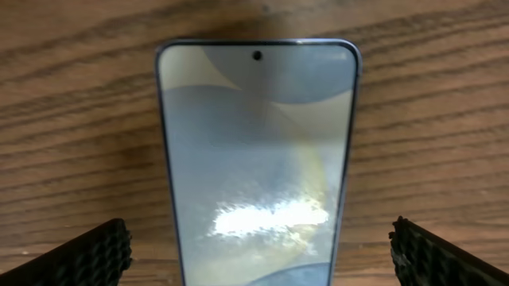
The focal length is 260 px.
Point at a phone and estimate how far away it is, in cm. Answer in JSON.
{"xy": [257, 95], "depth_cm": 10.5}
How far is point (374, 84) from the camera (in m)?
0.105
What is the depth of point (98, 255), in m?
0.079
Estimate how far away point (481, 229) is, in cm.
13.1
